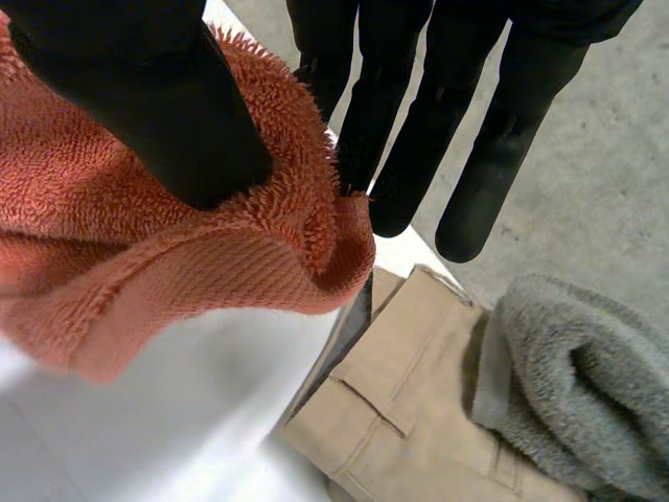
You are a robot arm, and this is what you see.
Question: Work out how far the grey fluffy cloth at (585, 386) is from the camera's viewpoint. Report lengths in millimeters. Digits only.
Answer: 204

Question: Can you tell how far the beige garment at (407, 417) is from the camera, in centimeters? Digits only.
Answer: 23.1

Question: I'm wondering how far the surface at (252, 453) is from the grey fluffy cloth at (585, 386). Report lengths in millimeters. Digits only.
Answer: 190

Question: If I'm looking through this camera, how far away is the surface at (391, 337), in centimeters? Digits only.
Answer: 27.0

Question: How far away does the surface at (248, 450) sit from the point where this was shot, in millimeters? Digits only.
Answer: 250

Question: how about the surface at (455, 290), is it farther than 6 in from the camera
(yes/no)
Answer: yes

